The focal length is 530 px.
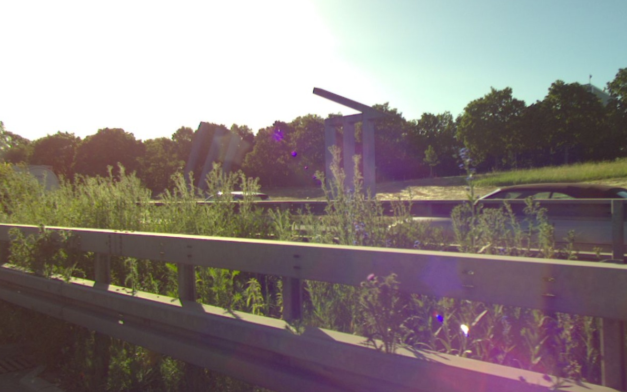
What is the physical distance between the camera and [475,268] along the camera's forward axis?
426 centimetres

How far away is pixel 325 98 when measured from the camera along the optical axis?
64.3m

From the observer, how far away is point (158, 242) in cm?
551

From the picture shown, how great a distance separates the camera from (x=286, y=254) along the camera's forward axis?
575 centimetres

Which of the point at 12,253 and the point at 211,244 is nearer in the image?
the point at 211,244

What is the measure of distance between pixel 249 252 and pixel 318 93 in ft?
200

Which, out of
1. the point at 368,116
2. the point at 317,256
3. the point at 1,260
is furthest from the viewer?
the point at 368,116

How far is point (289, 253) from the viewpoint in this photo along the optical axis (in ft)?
18.3

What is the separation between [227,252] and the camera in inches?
235

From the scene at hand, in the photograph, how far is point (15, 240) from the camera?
220 inches

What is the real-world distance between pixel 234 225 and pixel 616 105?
8689cm

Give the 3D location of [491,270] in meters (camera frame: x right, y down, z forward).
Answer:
(1.44, 0.58, 4.17)

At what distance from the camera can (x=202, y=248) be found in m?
5.52

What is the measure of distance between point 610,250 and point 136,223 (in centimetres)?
537

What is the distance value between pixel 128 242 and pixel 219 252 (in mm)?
1493

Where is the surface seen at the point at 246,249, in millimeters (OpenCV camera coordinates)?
(-688, 532, 5407)

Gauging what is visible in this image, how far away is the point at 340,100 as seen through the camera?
2463 inches

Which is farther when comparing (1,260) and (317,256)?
(1,260)

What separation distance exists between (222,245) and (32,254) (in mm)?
2273

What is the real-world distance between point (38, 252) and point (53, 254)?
16 cm

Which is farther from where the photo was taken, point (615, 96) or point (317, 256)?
point (615, 96)

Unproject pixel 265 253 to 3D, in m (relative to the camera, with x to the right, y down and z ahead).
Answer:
(-0.50, 0.59, 5.52)

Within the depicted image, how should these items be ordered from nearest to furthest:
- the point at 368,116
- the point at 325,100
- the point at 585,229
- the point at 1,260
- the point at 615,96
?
the point at 585,229, the point at 1,260, the point at 368,116, the point at 325,100, the point at 615,96
